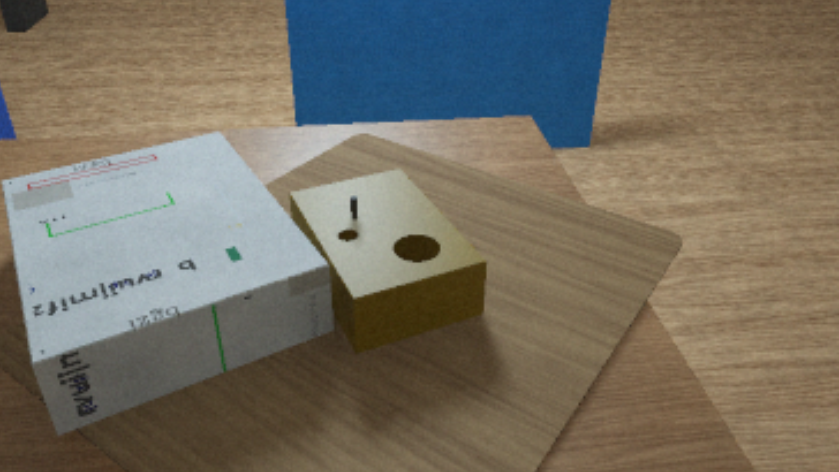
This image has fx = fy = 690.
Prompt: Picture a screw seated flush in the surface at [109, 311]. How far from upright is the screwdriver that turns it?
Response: roughly 0°

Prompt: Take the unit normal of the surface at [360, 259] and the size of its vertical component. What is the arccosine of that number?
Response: roughly 0°

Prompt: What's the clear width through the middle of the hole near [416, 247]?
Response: roughly 28 mm

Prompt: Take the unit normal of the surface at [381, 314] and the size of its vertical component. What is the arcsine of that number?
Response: roughly 0°

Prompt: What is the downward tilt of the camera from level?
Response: roughly 34°

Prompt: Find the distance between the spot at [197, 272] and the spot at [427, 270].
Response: roughly 123 mm

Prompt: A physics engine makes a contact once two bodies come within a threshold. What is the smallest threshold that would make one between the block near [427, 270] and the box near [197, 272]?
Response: roughly 5 mm

